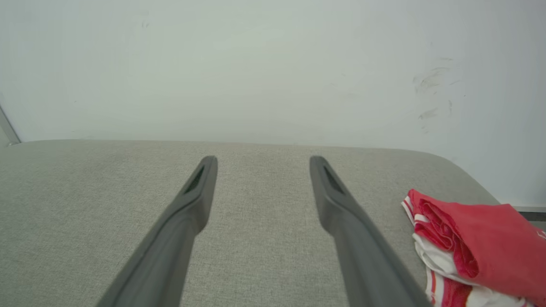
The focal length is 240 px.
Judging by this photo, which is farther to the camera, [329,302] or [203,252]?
[203,252]

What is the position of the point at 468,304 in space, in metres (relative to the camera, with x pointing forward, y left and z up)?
(0.209, -0.175, -0.136)

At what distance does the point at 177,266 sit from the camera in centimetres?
6.4

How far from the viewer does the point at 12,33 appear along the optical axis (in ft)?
2.033

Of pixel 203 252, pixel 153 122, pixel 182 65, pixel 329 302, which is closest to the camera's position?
pixel 329 302

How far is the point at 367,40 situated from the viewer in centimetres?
56.9

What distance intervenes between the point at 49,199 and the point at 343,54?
67.1cm

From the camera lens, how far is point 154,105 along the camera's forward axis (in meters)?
0.694

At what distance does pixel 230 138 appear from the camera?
2.385 ft

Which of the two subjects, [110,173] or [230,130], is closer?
[110,173]

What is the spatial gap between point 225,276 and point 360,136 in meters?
0.568

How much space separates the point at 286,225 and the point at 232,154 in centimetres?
21.6

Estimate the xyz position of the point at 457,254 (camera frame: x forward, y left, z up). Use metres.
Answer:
(0.241, -0.187, -0.103)

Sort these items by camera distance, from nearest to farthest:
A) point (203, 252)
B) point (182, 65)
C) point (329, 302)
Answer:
point (329, 302)
point (203, 252)
point (182, 65)

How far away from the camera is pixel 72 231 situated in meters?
0.294

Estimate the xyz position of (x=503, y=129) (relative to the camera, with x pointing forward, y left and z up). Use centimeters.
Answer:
(64.3, -63.0, 6.6)

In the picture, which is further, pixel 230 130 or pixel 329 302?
pixel 230 130

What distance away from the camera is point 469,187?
41.2 centimetres

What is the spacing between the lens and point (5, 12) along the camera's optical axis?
59.0 centimetres

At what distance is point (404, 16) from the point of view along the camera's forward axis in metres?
0.538

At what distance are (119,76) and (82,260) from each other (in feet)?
1.910

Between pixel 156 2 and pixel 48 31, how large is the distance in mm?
363

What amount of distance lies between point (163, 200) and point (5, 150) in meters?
0.547
